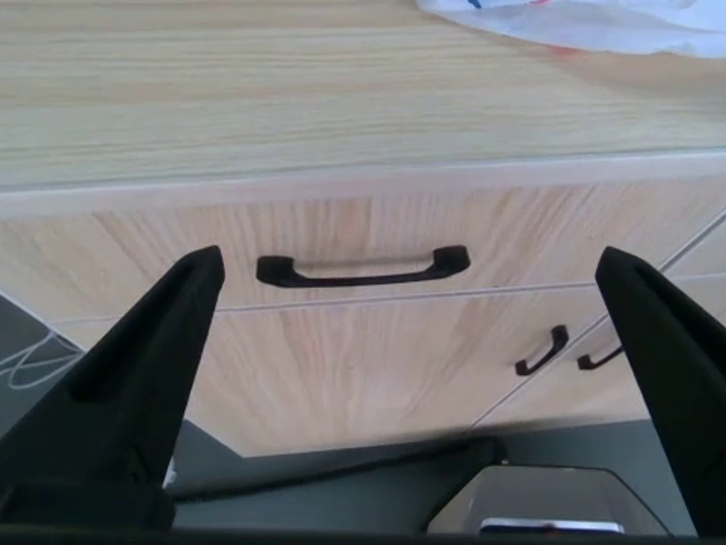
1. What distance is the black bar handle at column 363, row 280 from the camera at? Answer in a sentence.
The estimated depth of the black bar handle at column 363, row 280 from the camera is 29.6 cm.
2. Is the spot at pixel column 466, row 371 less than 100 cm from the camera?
Yes
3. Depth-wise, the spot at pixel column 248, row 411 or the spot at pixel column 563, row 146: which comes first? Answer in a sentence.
Comparing how far the spot at pixel column 248, row 411 and the spot at pixel column 563, row 146 are from the camera, the nearer is the spot at pixel column 563, row 146.
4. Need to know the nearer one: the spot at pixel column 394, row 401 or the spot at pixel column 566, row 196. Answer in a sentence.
When the spot at pixel column 394, row 401 and the spot at pixel column 566, row 196 are compared by distance to the camera, the closer is the spot at pixel column 566, row 196.
